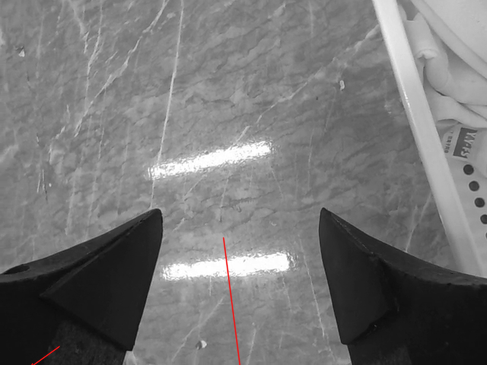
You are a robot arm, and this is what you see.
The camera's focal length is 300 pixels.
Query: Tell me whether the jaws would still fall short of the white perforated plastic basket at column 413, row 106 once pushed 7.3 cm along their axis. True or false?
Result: false
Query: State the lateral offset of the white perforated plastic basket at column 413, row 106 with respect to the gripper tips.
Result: right by 8.3 cm
